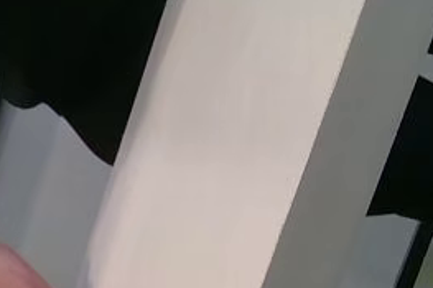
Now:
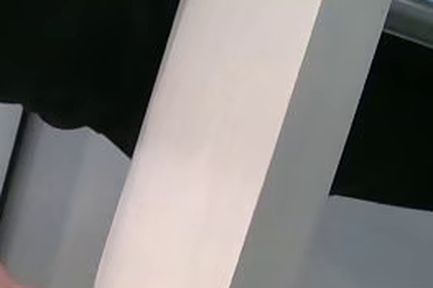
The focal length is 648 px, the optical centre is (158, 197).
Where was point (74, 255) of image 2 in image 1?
[44, 225]
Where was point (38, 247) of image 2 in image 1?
[10, 216]
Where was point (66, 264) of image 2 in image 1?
[36, 233]
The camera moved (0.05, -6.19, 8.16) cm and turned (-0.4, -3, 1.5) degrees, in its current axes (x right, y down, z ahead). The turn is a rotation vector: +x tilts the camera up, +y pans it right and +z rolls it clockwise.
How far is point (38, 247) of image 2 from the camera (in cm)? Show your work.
In image 1: (10, 216)
Lens distortion: small
With the camera's turn undone = (10, 216) rotated by (0.4, 3, -1.5) degrees = (46, 215)
Disparity in y = 215 - 247 = -32 px
Pixels from centre = 215 - 197 = 18 px
Depth = (focal length * move down - pixels from centre * move ahead) / disparity = (648 * (-6.19) - 18 * 8.16) / (-32) = (-4011.12 - 146.88) / (-32) = -4158 / (-32) = 129.9 cm
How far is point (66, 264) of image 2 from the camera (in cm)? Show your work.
In image 1: (36, 233)
Lens distortion: small
With the camera's turn undone = (36, 233) rotated by (0.4, 3, -1.5) degrees = (72, 231)
Disparity in y = 231 - 264 = -33 px
Pixels from centre = 231 - 197 = 34 px
Depth = (focal length * move down - pixels from centre * move ahead) / disparity = (648 * (-6.19) - 34 * 8.16) / (-33) = (-4011.12 - 277.44) / (-33) = -4288.56 / (-33) = 130.0 cm
